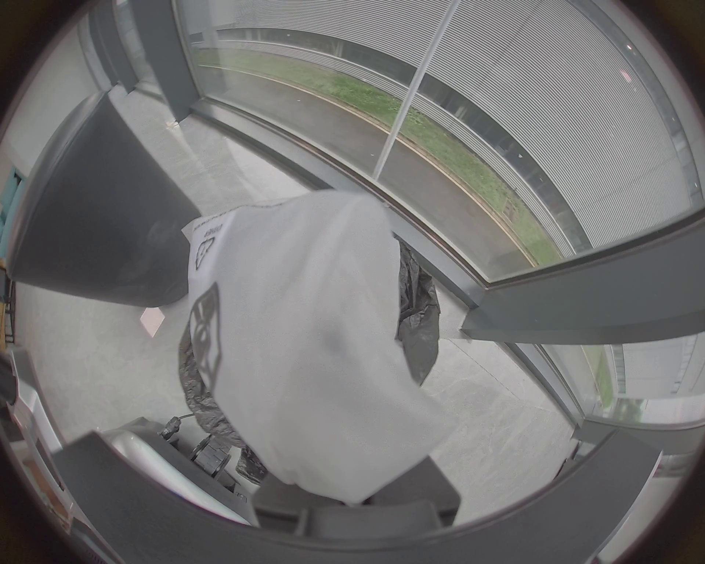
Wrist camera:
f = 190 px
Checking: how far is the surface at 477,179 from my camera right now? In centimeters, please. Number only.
31.1
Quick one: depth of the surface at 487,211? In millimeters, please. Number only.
351
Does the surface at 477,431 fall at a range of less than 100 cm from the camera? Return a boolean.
true
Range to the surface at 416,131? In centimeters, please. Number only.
30.8
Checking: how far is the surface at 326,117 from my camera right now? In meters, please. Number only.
0.385
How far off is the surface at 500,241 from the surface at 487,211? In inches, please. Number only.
3.4
